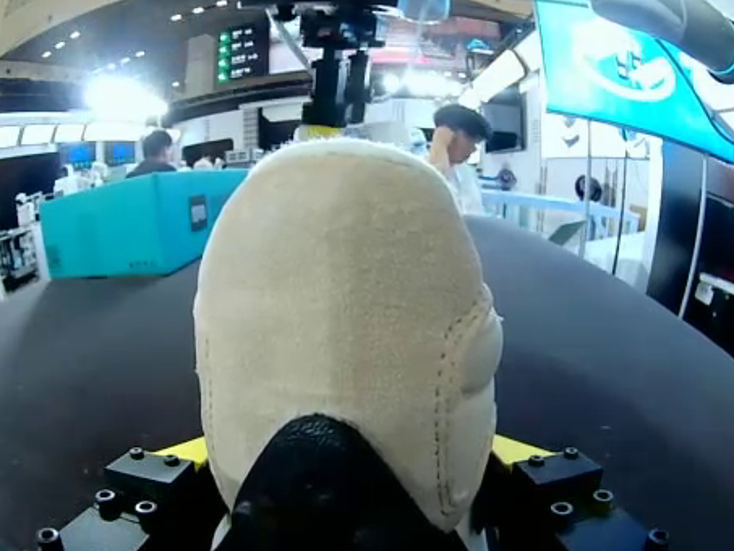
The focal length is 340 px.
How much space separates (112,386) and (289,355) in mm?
197

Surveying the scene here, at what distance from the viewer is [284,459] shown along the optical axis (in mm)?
51

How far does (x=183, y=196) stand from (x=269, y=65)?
6.313m

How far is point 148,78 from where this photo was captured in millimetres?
4893

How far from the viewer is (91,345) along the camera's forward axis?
21.9 centimetres

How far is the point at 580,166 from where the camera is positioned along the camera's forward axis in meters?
3.493

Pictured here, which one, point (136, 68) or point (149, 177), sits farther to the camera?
point (136, 68)

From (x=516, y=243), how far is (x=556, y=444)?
0.520 meters

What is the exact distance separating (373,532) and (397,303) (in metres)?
0.041

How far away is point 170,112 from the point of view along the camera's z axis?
18.922 ft

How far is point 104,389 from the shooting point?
16.7cm

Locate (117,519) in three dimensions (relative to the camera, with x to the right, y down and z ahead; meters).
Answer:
(-0.053, 0.051, 0.044)

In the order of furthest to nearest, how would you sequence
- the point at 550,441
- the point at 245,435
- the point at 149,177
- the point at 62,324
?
the point at 149,177 → the point at 62,324 → the point at 550,441 → the point at 245,435

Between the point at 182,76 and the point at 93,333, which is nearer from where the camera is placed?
the point at 93,333

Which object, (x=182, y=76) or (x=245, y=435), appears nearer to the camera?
(x=245, y=435)

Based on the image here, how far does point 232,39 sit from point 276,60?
3.627ft

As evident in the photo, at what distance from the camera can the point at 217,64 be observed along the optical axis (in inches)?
206.96

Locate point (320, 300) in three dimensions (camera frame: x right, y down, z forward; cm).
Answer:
(-0.8, 0.4, 6.0)

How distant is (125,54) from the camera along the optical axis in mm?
4045

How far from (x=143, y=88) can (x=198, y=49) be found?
4.361 feet

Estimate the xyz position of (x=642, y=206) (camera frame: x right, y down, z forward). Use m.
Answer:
(2.415, -0.666, 2.252)

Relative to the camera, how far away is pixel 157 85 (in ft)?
16.853

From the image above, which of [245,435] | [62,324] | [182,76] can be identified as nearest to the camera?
[245,435]
